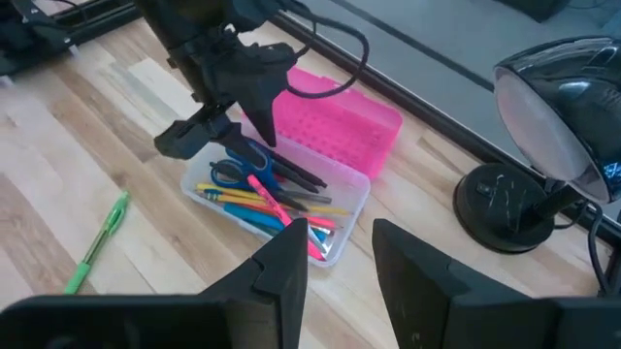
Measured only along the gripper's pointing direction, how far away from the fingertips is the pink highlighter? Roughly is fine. The pink highlighter: 265 millimeters.
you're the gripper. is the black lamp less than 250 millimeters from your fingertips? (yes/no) yes
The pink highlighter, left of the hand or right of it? Left for the pink highlighter.
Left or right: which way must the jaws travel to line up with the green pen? I'm going with left.
